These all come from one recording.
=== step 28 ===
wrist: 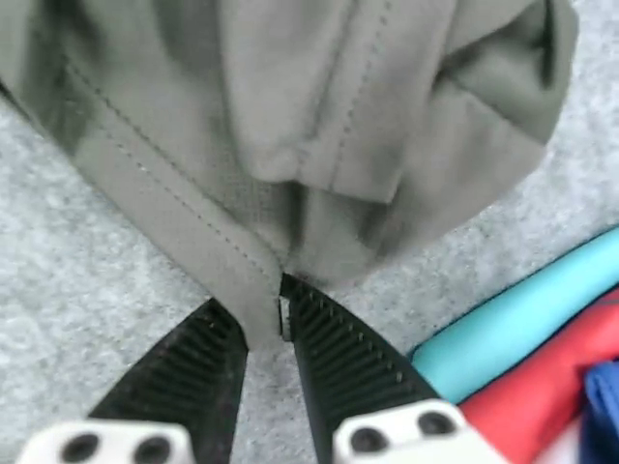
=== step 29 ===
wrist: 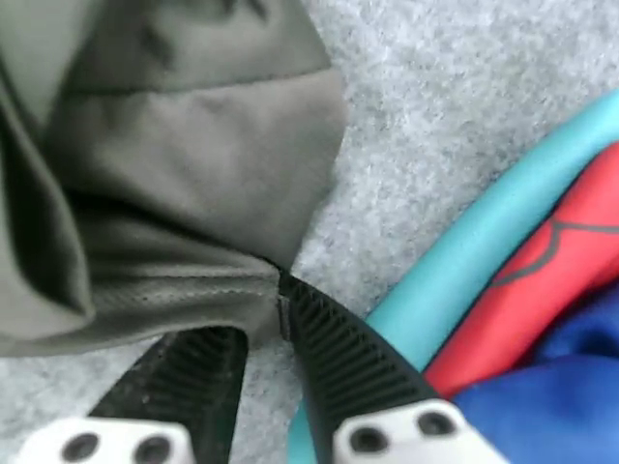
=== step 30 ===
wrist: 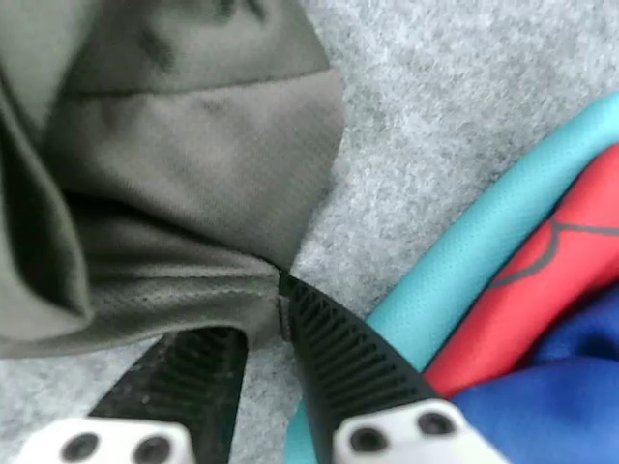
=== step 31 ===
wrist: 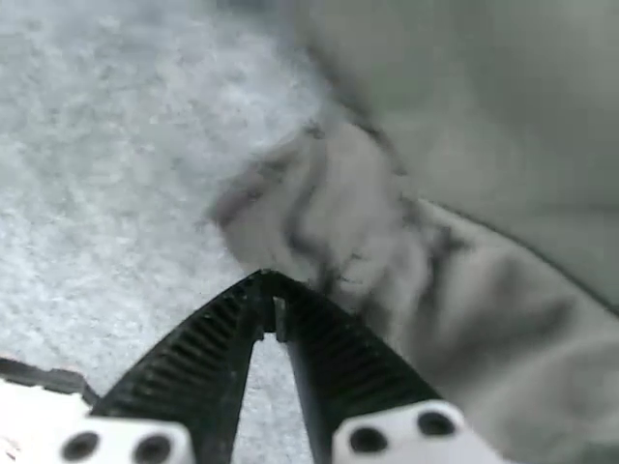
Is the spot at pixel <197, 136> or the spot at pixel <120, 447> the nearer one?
the spot at pixel <120, 447>
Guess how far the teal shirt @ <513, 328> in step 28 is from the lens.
around 5.9 inches
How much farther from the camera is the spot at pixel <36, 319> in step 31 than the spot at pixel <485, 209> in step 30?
1.3 inches
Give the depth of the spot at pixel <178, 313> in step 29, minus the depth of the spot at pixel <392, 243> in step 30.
-0.9 inches
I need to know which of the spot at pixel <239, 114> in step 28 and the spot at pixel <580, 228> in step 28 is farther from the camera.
the spot at pixel <580, 228> in step 28
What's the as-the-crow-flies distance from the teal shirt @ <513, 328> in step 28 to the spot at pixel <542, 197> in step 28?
around 1.8 inches
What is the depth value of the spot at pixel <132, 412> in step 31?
around 3.2 inches
